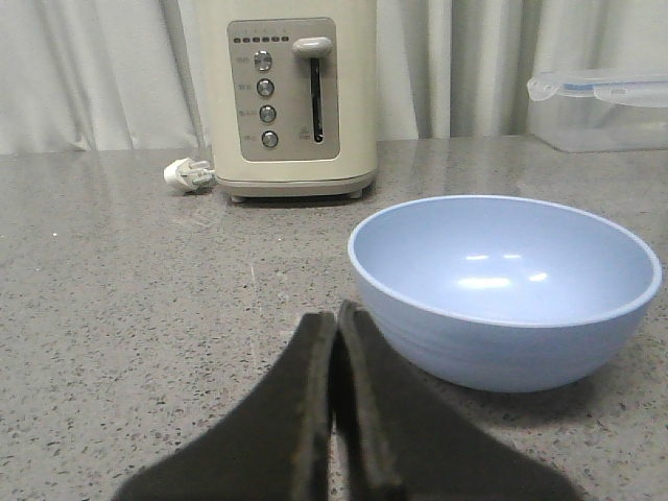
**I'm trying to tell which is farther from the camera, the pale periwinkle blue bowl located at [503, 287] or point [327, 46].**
Point [327, 46]

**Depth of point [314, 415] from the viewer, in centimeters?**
Approx. 7.5 cm

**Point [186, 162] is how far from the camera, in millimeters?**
Approx. 494 mm

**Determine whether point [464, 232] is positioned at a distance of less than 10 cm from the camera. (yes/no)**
No

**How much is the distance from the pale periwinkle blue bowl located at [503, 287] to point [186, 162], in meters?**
Approx. 0.328 m

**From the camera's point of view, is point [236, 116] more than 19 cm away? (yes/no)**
Yes

